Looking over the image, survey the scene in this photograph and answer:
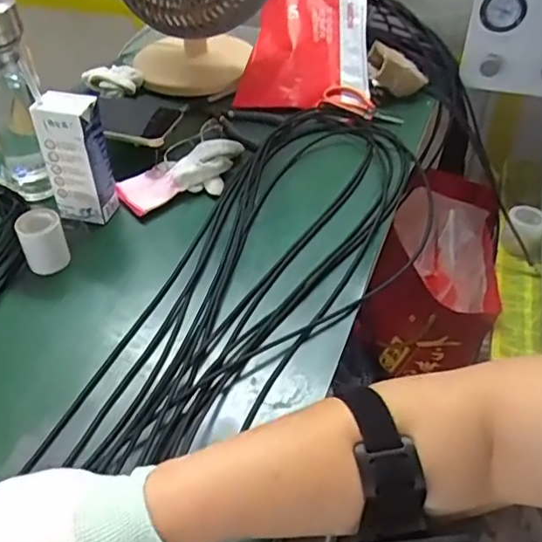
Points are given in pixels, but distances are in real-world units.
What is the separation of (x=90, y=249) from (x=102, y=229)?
3.5 centimetres

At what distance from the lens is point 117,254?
1.924ft

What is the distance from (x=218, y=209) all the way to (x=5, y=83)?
25.7 cm

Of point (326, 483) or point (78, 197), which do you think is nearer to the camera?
point (326, 483)

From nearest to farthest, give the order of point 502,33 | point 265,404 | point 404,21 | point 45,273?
point 265,404 → point 45,273 → point 502,33 → point 404,21

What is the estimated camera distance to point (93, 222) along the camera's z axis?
0.615 meters

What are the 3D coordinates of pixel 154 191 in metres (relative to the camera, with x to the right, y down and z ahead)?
(-0.129, -0.087, 0.635)

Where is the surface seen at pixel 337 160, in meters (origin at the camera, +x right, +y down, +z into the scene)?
(0.083, -0.140, 0.736)

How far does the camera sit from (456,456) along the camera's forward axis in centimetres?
34.6

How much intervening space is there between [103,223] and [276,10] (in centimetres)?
44.3

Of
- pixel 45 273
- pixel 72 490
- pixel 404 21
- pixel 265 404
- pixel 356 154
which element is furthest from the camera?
pixel 404 21

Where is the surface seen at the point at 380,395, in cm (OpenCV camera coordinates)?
(6.7, 7.6, 36.3)

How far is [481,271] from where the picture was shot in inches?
33.25

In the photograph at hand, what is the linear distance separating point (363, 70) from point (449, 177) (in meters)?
0.242

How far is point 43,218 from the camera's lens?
54.9 centimetres

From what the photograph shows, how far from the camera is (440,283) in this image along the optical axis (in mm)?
803

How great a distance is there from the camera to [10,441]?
16.90 inches

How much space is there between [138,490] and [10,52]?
45.6 cm

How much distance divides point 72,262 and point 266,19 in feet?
1.651

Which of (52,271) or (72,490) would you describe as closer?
(72,490)

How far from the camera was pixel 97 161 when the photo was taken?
22.73 inches

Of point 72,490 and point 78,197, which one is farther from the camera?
point 78,197

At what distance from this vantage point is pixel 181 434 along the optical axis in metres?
0.430
